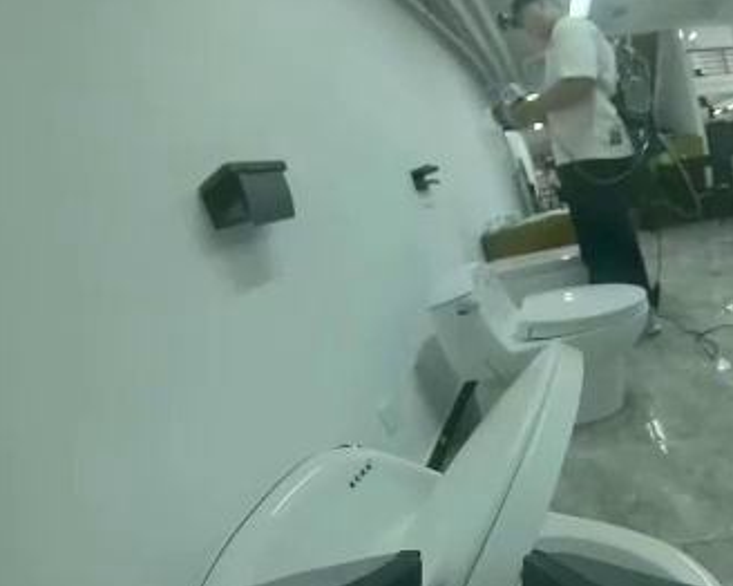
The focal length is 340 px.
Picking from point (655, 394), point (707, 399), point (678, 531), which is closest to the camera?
point (678, 531)

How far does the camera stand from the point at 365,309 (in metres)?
1.09

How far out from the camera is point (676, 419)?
0.78 meters

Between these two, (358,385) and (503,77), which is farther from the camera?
(503,77)

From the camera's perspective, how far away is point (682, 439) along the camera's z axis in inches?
27.05

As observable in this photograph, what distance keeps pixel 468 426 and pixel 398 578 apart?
1401 millimetres

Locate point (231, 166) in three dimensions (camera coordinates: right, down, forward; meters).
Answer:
(-0.268, -0.252, 0.693)

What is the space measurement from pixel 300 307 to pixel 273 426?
11.80 inches

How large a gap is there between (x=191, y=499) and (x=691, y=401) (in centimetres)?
149.2

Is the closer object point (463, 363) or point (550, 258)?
point (463, 363)

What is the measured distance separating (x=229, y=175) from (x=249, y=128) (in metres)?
0.28

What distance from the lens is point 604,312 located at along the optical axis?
86.1cm

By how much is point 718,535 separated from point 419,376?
1080 mm

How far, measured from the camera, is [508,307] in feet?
4.05

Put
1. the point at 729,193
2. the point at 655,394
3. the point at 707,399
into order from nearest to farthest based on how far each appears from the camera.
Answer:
the point at 707,399
the point at 655,394
the point at 729,193

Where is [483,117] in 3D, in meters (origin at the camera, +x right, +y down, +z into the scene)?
(1.206, -2.054, 3.685)

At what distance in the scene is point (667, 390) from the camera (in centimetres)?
92.1

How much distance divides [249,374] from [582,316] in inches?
36.03

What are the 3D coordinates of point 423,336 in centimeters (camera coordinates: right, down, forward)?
(22.3, 17.0, 134.3)

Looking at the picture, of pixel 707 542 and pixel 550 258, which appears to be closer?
pixel 707 542

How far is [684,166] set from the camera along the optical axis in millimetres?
3155

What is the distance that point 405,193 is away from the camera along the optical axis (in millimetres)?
1562

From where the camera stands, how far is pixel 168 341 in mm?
600
